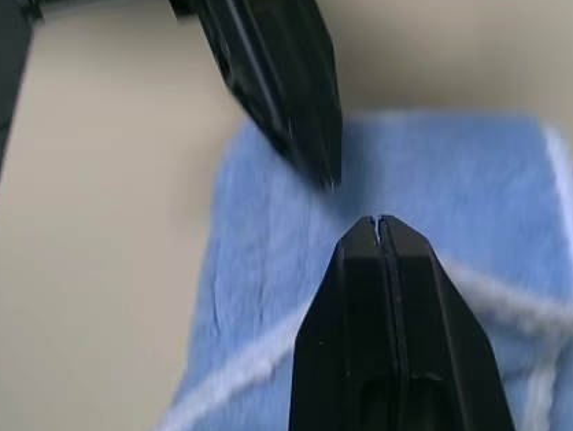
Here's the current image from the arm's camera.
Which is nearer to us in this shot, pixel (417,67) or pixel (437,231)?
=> Pixel (437,231)
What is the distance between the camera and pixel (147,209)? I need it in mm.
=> 233 millimetres
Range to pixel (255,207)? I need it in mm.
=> 184 millimetres
